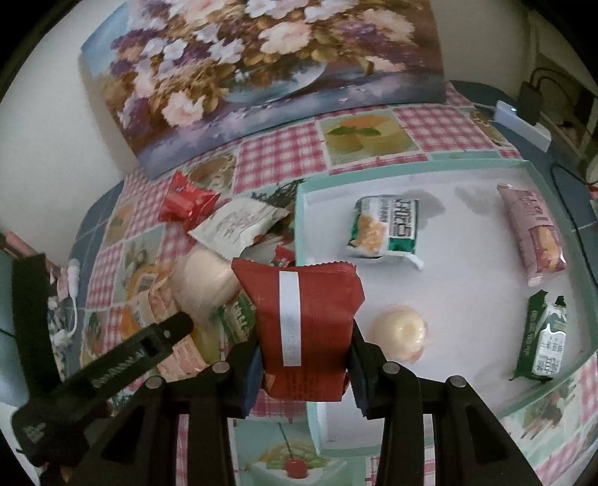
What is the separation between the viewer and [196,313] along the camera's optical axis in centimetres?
18.2

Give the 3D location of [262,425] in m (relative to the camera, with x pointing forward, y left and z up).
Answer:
(0.158, 0.034, -0.138)

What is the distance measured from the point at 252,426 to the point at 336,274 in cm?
16.2

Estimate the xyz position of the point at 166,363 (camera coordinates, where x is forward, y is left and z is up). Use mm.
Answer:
(170, 125, -92)

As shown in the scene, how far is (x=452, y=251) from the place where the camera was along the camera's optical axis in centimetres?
17.4

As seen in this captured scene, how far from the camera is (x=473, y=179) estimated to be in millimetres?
192

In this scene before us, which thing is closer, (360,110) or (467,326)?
(467,326)

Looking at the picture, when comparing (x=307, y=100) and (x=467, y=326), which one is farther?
(x=307, y=100)

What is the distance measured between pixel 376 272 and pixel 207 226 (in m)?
0.16

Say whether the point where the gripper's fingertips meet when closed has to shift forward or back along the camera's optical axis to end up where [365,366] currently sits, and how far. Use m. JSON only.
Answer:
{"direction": "back", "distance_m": 0.052}

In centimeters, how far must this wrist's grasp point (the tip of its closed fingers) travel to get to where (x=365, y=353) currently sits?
5.1

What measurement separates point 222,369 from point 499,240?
244 millimetres

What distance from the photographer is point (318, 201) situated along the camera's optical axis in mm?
228

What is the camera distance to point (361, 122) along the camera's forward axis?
0.917 ft

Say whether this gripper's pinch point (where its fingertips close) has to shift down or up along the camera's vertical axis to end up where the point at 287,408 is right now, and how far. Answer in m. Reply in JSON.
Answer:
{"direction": "down", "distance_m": 0.082}

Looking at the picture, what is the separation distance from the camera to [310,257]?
0.21 metres

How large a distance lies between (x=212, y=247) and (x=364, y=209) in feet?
0.45

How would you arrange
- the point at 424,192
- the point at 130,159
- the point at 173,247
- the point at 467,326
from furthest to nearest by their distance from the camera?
the point at 130,159, the point at 173,247, the point at 424,192, the point at 467,326

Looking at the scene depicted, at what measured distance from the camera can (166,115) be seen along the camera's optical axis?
0.943 feet

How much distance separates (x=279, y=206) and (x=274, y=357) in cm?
18.7

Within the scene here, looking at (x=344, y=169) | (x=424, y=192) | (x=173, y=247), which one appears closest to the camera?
(x=424, y=192)

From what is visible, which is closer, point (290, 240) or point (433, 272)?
point (433, 272)

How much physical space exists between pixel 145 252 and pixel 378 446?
0.37m

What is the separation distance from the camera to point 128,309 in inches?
7.73

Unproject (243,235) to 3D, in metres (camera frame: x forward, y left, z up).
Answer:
(0.200, 0.053, 0.025)

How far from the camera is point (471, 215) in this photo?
18.0cm

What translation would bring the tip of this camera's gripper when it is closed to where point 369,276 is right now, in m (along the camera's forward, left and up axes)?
(0.057, -0.055, 0.025)
